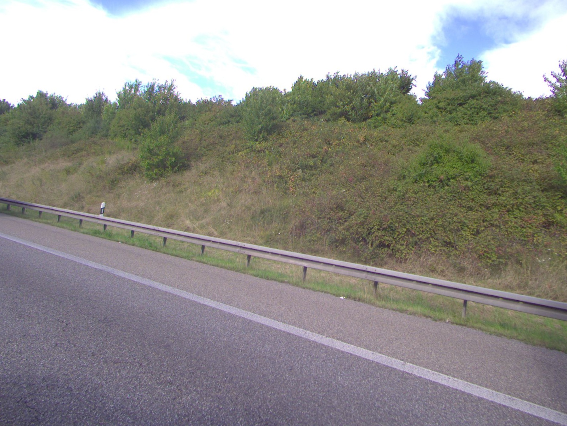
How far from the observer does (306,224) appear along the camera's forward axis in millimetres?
14711

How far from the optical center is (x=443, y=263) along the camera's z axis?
1067 centimetres

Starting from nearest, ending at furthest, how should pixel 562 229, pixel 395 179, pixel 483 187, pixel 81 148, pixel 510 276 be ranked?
1. pixel 510 276
2. pixel 562 229
3. pixel 483 187
4. pixel 395 179
5. pixel 81 148

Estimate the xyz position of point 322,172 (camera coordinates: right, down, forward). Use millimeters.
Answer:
(2133, -2101, 19023)

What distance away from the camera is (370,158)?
18.5 meters

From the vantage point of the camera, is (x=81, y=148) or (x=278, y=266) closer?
(x=278, y=266)

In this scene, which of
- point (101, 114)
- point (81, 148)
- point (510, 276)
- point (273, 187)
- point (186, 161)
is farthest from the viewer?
point (101, 114)

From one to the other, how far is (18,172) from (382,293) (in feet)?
132

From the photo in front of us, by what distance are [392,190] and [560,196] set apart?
5.58m

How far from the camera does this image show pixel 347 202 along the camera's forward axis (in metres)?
14.4

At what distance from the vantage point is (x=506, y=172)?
44.7 feet

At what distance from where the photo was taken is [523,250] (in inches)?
392

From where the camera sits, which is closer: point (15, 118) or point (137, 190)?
point (137, 190)

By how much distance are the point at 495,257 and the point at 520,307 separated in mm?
4173

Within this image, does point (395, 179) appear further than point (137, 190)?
No

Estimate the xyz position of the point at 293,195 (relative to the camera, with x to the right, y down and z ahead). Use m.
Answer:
(0.55, -0.89, 18.59)

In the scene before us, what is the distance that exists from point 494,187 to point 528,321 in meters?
5.49

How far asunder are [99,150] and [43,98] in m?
28.6

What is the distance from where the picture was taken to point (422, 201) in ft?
40.6

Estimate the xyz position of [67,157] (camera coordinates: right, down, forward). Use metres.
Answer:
(-21.83, -5.35, 36.99)

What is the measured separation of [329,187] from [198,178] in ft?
33.5

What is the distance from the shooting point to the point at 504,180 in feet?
40.0

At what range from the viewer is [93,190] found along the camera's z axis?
86.1 ft
